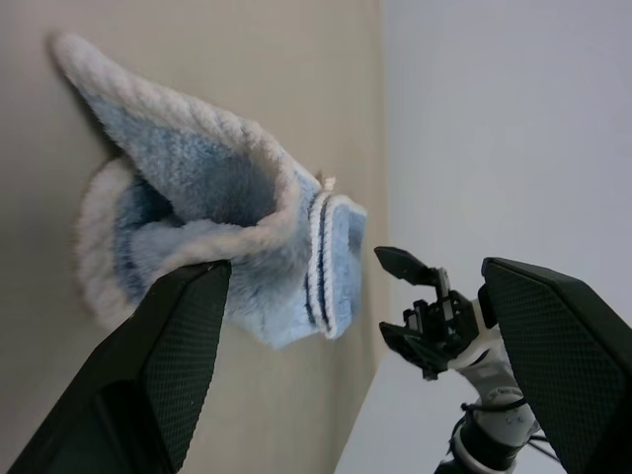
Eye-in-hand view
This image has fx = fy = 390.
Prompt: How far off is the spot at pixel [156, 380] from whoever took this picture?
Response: about 6.0 centimetres

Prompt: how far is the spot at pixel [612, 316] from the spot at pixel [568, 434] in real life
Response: about 2.3 centimetres

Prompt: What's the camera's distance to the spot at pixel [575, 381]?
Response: about 6.7 centimetres

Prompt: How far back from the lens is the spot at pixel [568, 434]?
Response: about 6.9 centimetres

